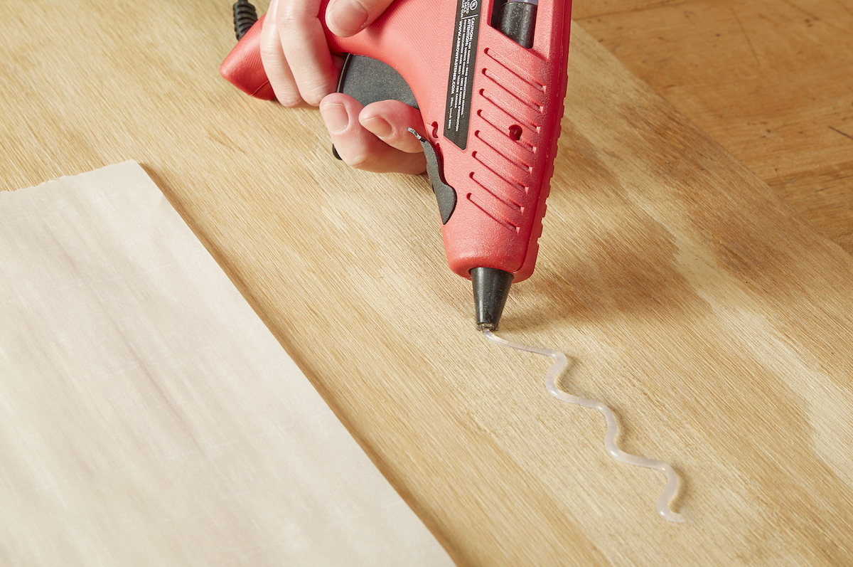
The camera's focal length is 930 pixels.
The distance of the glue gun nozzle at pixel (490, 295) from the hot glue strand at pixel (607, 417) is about 6.6 cm.
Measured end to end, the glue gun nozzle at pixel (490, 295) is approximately 2.4 cm.
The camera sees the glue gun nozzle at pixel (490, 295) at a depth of 37.5 cm.
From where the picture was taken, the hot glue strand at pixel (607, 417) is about 36.2 cm away.
